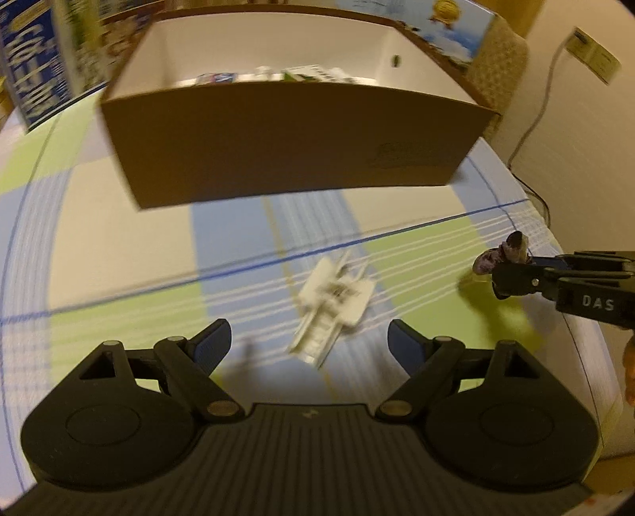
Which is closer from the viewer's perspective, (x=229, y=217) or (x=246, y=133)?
(x=246, y=133)

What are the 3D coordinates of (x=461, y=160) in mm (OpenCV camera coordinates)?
(170, -101, 289)

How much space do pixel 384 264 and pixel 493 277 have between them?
0.099 metres

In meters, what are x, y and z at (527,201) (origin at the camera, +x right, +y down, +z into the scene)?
(0.330, -0.076, 0.355)

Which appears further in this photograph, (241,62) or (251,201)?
(241,62)

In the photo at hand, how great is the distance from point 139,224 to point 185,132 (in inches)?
4.00

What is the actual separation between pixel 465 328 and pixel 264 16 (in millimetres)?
437

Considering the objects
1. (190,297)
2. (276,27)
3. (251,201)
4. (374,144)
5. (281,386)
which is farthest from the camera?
(276,27)

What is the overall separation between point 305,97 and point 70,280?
24.4 cm

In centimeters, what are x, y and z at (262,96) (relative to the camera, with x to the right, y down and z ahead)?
(-3.2, -10.3, 17.6)

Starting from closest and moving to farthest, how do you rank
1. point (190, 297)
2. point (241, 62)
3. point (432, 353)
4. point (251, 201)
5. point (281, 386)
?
point (432, 353), point (281, 386), point (190, 297), point (251, 201), point (241, 62)

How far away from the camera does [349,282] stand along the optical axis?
195mm

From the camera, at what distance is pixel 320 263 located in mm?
200

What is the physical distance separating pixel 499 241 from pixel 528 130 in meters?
0.672

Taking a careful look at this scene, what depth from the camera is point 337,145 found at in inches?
9.23

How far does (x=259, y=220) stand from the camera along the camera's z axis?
25.8cm

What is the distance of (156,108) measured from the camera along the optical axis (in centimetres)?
15.9

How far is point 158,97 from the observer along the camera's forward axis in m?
0.153

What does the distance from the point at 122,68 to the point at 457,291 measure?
0.364m

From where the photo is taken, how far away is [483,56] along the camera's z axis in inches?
21.72

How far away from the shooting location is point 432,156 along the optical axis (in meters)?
0.273

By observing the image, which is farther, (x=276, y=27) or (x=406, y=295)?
(x=276, y=27)

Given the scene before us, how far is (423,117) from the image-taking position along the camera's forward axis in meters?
0.221
